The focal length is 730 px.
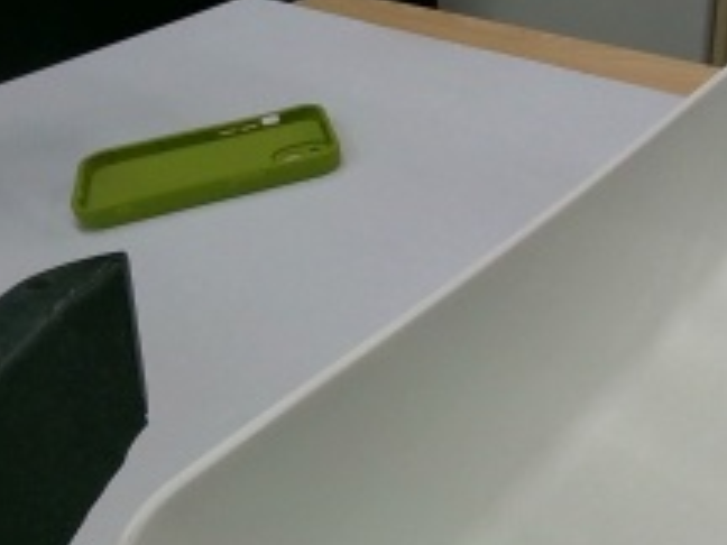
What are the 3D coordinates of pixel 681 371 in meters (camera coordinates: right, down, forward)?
(0.115, 0.036, 0.257)

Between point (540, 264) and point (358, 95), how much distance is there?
1.095 ft

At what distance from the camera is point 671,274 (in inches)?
10.30

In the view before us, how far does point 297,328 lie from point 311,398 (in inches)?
6.42

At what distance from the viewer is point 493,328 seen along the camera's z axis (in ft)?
0.621

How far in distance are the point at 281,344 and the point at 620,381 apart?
0.447ft

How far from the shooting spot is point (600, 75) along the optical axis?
0.513m

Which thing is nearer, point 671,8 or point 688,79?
point 688,79

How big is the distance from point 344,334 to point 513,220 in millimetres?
105

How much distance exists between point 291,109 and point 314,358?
224 mm

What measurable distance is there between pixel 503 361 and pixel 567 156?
225 mm

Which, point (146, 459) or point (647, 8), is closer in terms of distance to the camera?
point (146, 459)

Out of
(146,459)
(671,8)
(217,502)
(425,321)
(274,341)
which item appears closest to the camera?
(217,502)

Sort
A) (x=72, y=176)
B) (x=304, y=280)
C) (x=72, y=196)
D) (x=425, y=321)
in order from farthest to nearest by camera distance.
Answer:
(x=72, y=176), (x=72, y=196), (x=304, y=280), (x=425, y=321)

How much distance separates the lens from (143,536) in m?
0.135

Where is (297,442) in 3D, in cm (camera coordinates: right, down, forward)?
(-1.3, 3.5, 15.6)

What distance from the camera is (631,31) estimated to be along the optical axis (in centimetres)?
154.6

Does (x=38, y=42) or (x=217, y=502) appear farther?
(x=38, y=42)

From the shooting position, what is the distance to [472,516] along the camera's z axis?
0.714ft

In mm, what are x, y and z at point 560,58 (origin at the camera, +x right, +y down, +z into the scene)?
(153, -166, 548)

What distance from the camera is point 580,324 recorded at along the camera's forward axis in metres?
0.223

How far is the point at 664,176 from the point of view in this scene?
22.9cm

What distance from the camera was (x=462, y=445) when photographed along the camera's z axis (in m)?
0.202
